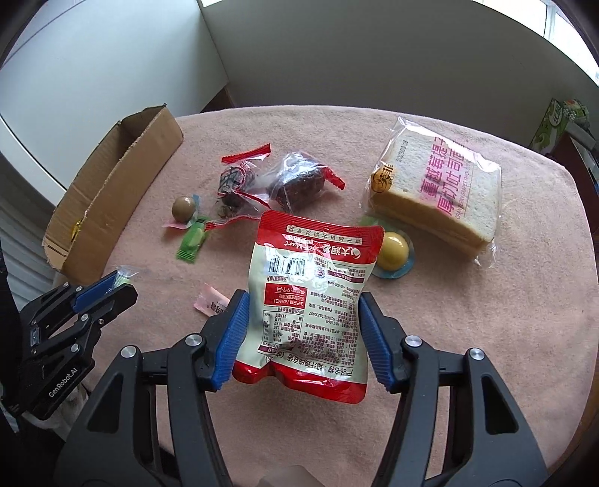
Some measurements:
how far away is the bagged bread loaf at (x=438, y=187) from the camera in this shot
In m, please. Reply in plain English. The camera's distance to the bagged bread loaf at (x=438, y=187) comes out to 0.140m.
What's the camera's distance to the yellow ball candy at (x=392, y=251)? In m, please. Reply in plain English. Along the camera's viewing axis, the yellow ball candy at (x=392, y=251) is 0.145m out.
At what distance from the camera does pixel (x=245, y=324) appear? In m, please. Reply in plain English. From the viewpoint of this photo, pixel (x=245, y=324) is 0.103m away.
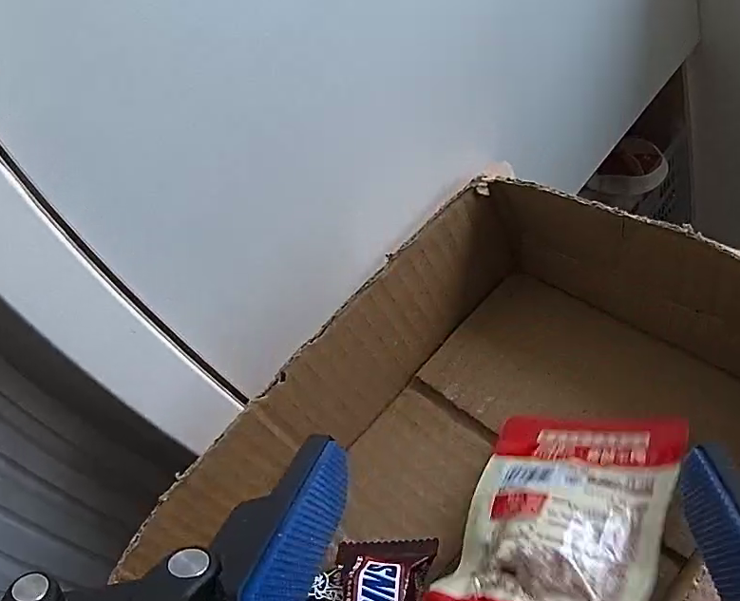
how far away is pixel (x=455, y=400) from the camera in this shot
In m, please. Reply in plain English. The camera's distance to pixel (x=455, y=400) comes out to 0.256m.
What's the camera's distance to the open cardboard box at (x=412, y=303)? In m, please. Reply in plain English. Along the camera's viewing axis, the open cardboard box at (x=412, y=303) is 0.260m out.
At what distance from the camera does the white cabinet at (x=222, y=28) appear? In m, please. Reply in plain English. From the viewpoint of this photo, the white cabinet at (x=222, y=28) is 0.240m away.
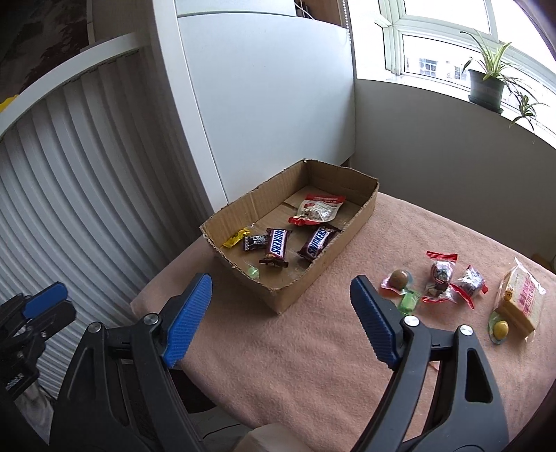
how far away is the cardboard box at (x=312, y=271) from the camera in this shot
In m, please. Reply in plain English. The camera's distance to the cardboard box at (x=312, y=271) comes out to 0.236m.
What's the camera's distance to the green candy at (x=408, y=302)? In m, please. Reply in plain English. Along the camera's viewing axis, the green candy at (x=408, y=302) is 0.219m out.
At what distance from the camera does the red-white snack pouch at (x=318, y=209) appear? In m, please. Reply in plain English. From the viewpoint of this photo, the red-white snack pouch at (x=318, y=209) is 0.347m away.
